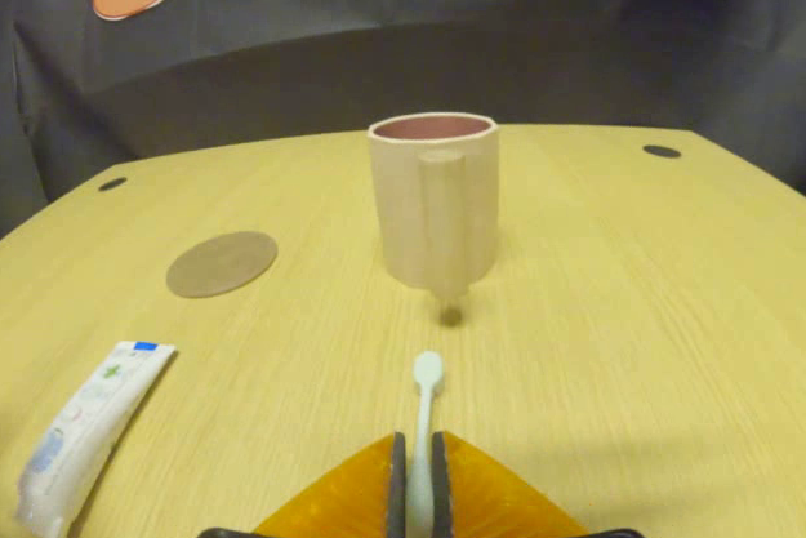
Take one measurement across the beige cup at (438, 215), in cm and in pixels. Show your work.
True size ≈ 7.1 cm
Edge pixels: (378, 215), (498, 215)
Size in the image = 498 − 378 = 120 px
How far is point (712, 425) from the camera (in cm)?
14.4
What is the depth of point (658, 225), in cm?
30.6
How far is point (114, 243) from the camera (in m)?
0.35
